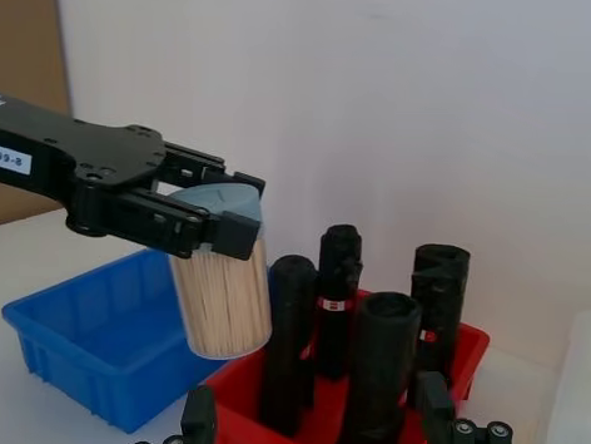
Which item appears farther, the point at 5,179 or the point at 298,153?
the point at 298,153

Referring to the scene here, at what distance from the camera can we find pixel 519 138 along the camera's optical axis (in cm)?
49.4

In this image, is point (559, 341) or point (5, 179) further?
point (559, 341)

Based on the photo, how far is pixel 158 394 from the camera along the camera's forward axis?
0.43 metres

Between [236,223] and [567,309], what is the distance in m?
0.45

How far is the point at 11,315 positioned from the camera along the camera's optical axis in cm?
45.5

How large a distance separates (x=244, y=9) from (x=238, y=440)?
51.4cm

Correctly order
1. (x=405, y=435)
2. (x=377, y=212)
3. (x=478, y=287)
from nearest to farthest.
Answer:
1. (x=405, y=435)
2. (x=478, y=287)
3. (x=377, y=212)

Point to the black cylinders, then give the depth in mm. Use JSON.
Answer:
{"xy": [376, 365], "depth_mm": 330}

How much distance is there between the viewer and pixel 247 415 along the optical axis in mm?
425

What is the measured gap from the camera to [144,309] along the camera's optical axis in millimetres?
606

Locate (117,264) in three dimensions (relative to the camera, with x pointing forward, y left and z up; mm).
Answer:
(568, 205, -48)

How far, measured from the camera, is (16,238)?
0.75 m

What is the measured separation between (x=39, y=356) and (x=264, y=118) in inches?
15.42

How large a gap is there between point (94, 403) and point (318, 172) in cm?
37.3

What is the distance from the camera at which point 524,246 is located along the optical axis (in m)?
0.52

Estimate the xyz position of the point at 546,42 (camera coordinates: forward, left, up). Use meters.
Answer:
(0.456, -0.233, 0.167)

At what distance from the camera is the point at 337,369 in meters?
0.50
